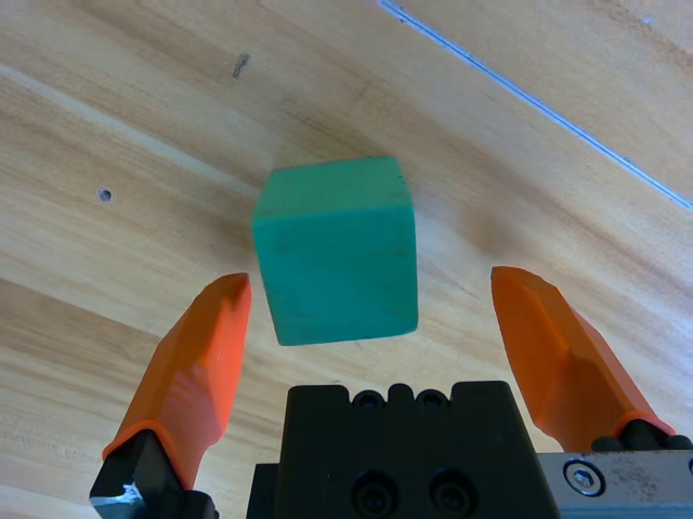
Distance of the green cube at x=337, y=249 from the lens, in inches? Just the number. 4.2
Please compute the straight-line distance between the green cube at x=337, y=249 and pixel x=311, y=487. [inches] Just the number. 2.2
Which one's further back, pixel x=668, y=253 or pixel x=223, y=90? pixel x=668, y=253
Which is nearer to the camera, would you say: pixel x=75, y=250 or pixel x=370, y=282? pixel x=370, y=282
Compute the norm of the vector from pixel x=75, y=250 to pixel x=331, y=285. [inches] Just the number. 4.0
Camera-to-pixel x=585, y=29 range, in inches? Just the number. 4.6
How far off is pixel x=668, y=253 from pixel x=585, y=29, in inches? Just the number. 3.5
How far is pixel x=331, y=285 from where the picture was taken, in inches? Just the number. 4.4
